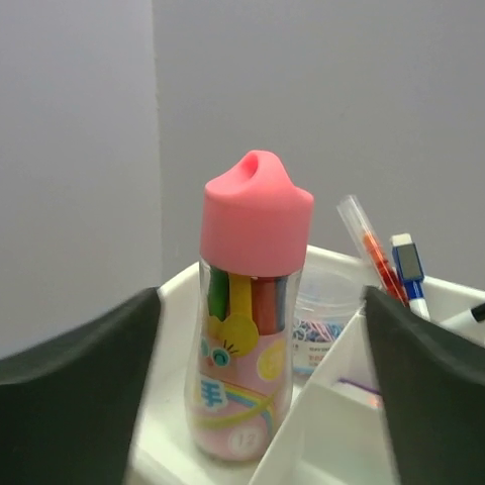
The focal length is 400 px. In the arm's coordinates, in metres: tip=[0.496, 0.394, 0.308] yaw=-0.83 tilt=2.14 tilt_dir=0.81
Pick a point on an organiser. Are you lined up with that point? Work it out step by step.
Organiser: at (335, 445)
Where the gripper would land, going straight down: (260, 297)
Gap right in the picture ≈ 0.038 m
Gap up in the picture ≈ 0.000 m
Picture right, in the arm's axes = (cos(yaw), sin(yaw)) = (cos(-0.83), sin(-0.83)) = (0.675, -0.738)
Picture up, in the arm's axes = (-sin(yaw), cos(yaw)) = (0.738, 0.675)
Move = gap right × picture right + gap up × picture up = 0.038 × (0.675, -0.738) + 0.000 × (0.738, 0.675) = (0.026, -0.028) m
Goal = tip + move = (0.496, 0.394) + (0.026, -0.028) = (0.522, 0.366) m
Distance to move = √(0.026² + (-0.028)²) = 0.038 m
Lined up (within 0.02 m)? 0.038 ≥ 0.02, so no
